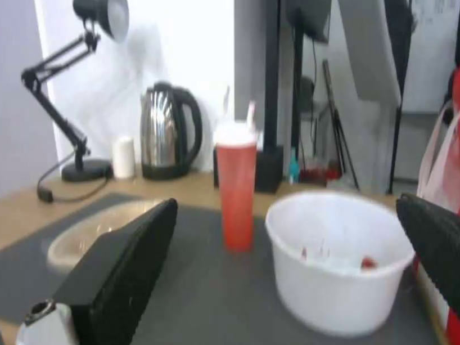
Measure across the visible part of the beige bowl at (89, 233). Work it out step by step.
Real size: about 18.7 cm
Endpoints: (49, 264), (132, 201)
Apparent size = sqrt((132 - 49)^2 + (264 - 201)^2) = 104 px
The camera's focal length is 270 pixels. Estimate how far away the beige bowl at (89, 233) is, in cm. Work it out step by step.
Distance from the camera = focal length * real size / apparent size = 270 * 18.7 / 104 = 48.5 cm
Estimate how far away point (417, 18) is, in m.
2.299
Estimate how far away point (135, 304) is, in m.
0.091
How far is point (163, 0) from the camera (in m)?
0.920
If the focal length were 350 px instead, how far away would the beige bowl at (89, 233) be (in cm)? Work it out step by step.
Distance from the camera = focal length * real size / apparent size = 350 * 18.7 / 104 = 62.9 cm
